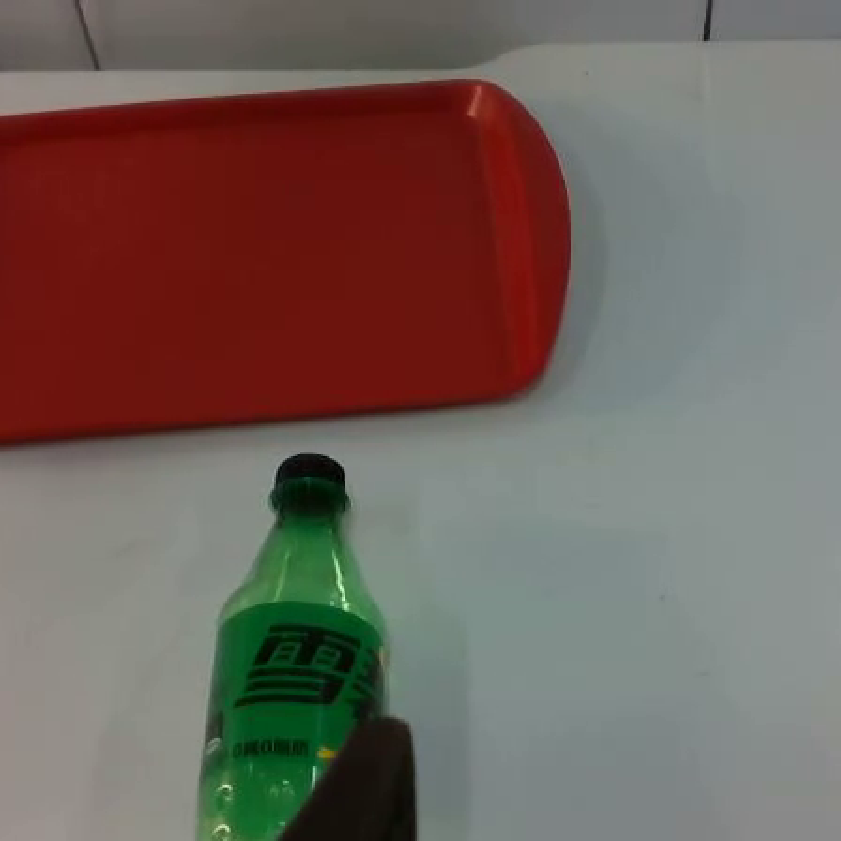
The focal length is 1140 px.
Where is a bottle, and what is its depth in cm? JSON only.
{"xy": [297, 676], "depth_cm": 37.4}
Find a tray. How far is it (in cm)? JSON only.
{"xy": [259, 258], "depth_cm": 60.0}
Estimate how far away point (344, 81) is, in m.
0.71
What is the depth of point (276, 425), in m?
0.53
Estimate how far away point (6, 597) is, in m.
0.47
